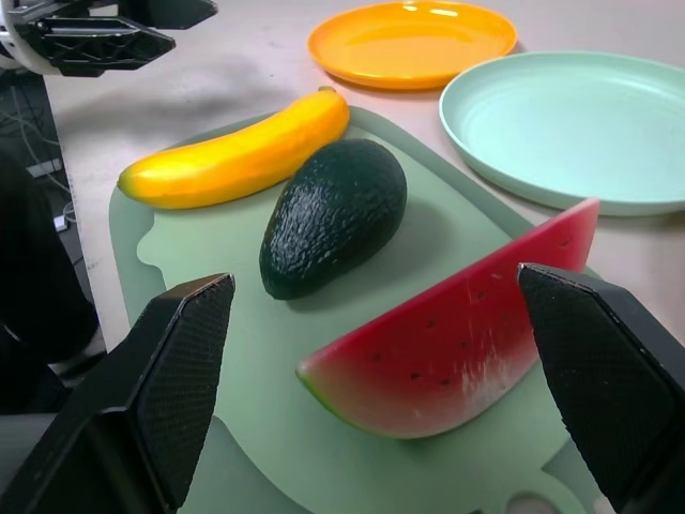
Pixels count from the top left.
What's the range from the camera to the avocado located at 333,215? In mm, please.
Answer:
approx. 190mm
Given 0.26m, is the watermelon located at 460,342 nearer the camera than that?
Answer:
yes
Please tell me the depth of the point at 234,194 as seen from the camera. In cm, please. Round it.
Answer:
approx. 25cm
